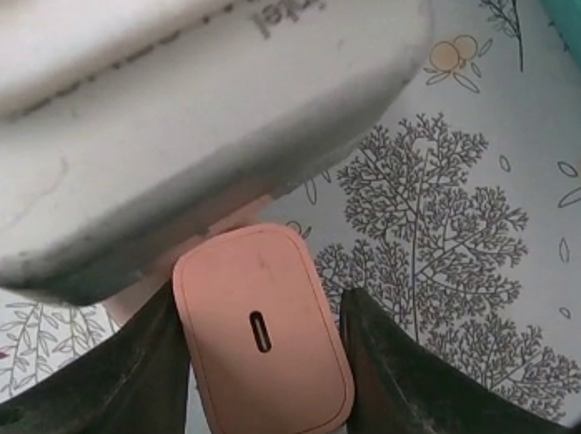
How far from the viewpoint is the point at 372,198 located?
218 millimetres

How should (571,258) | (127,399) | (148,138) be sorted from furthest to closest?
1. (571,258)
2. (127,399)
3. (148,138)

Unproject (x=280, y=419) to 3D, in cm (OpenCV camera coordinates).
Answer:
(-0.2, 3.5, 11.4)

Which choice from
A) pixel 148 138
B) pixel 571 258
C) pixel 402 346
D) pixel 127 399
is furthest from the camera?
pixel 571 258

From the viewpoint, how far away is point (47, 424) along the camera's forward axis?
70 mm

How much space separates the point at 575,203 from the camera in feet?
0.69

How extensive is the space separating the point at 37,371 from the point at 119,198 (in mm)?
198

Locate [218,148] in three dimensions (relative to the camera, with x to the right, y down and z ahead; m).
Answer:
(-0.005, -0.005, 0.049)

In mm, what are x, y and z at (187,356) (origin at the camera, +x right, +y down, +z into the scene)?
(-20, 27, 124)

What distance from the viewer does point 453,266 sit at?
21.2cm

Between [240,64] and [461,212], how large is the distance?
0.577 feet

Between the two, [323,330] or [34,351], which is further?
[34,351]

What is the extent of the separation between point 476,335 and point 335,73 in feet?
0.57

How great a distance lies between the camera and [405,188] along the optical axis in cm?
21.7

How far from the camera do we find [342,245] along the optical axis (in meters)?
0.22

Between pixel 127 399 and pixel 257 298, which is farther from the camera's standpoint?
pixel 257 298

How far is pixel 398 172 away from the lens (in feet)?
0.71

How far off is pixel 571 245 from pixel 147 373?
160 mm

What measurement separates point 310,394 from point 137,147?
0.254ft

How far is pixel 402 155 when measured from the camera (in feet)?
0.72

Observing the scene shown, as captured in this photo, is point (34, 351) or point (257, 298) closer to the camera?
point (257, 298)

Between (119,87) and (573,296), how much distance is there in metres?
0.19

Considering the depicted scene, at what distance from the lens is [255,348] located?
0.386ft
